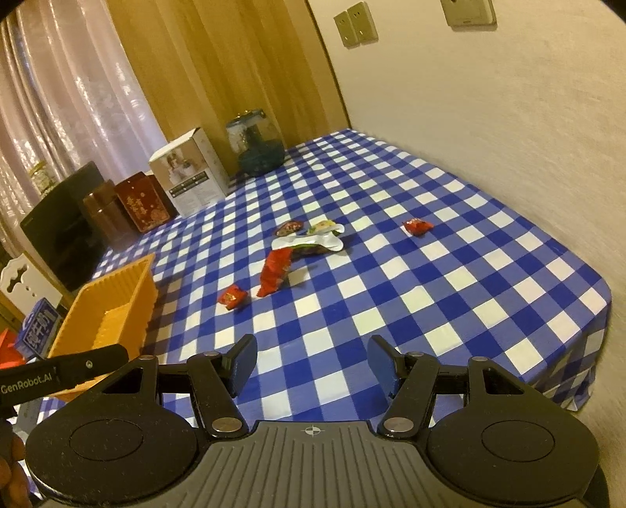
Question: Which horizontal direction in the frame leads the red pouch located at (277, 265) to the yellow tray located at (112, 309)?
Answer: left

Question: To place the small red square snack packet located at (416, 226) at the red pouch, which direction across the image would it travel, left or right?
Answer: left

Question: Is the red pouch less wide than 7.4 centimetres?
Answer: yes

